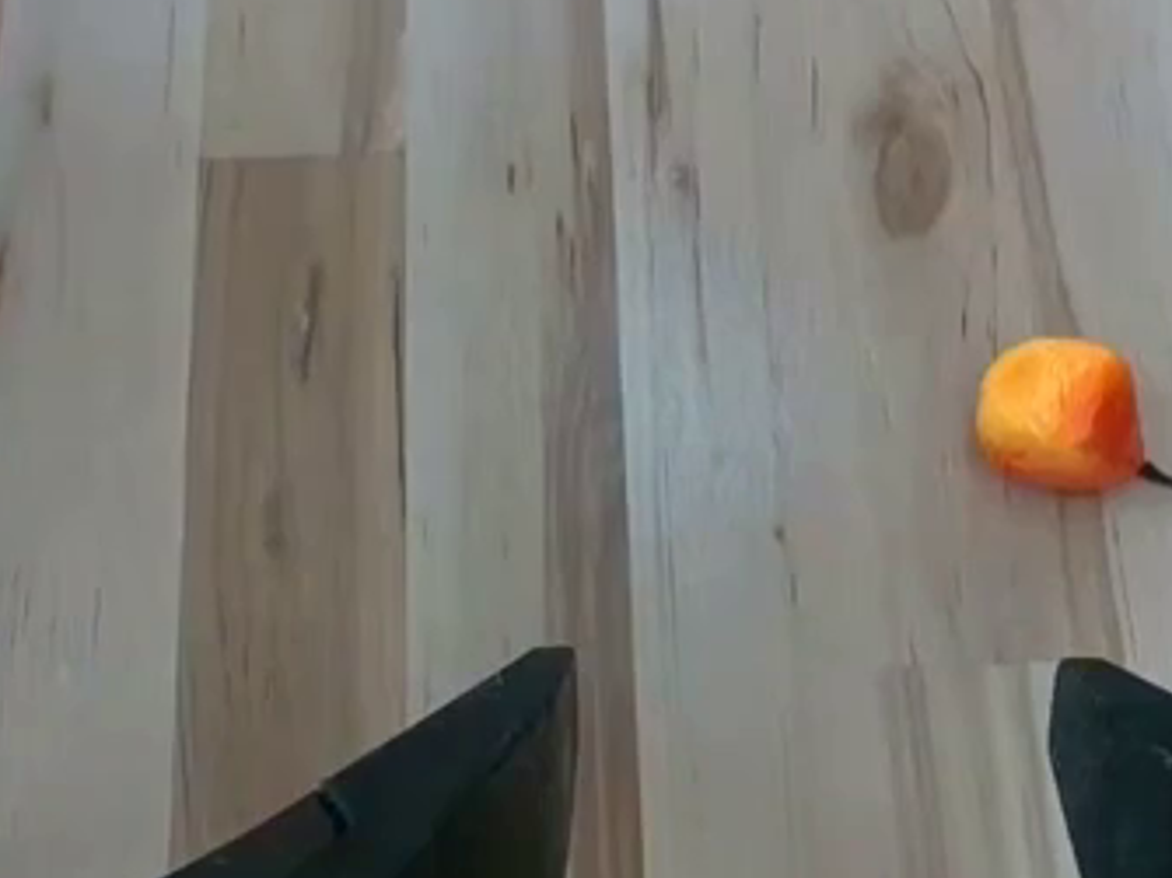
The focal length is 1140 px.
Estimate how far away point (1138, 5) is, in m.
0.264
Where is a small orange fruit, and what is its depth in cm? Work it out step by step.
Location: (1054, 414)
Edges: (1088, 344), (1088, 491)
Size in the image = 491 - 344 = 147 px
Physical size ≈ 2.8 cm
Depth = focal length * physical size / size in the image = 1140 * 2.8 / 147 = 21.7 cm
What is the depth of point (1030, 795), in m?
0.222
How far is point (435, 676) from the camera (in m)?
0.221
